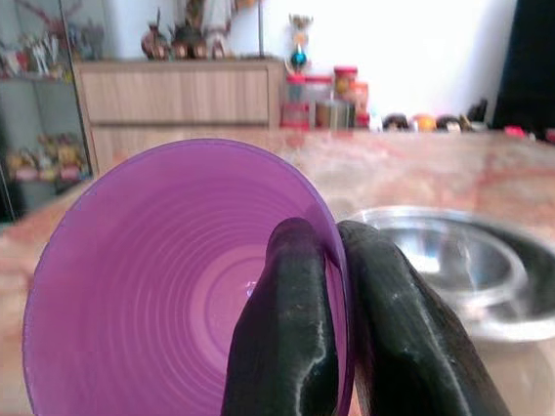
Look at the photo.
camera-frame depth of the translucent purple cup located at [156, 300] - 0.133 m.
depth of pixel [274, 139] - 0.838 m.
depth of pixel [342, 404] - 0.067 m.
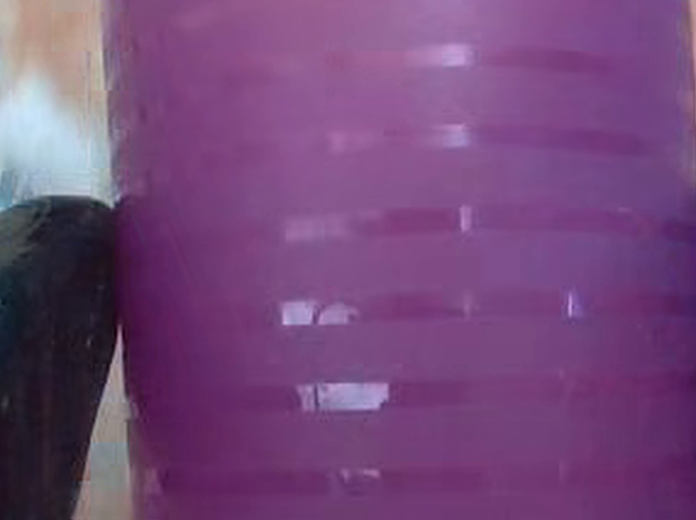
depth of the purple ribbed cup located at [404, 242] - 0.082 m.
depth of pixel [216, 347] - 0.087 m.
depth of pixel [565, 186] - 0.084 m.
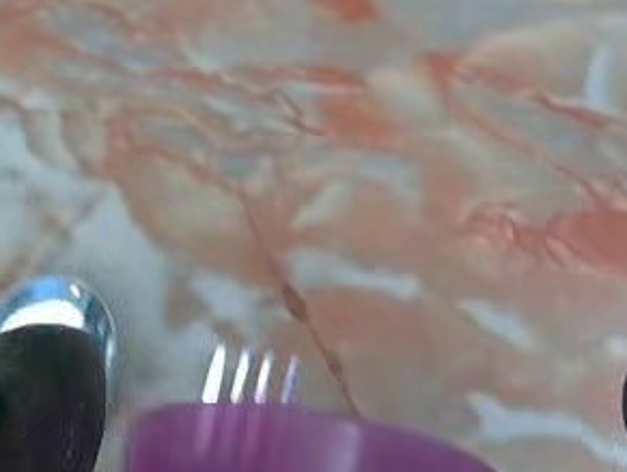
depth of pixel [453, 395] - 0.221 m.
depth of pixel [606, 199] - 0.260 m.
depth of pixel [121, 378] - 0.225 m.
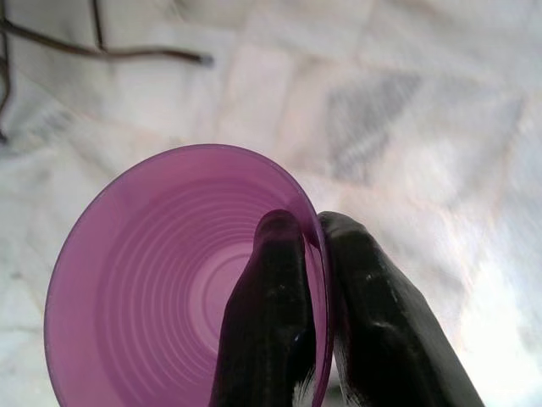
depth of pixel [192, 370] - 0.125 m.
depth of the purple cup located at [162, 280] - 0.139 m.
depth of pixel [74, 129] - 0.888 m.
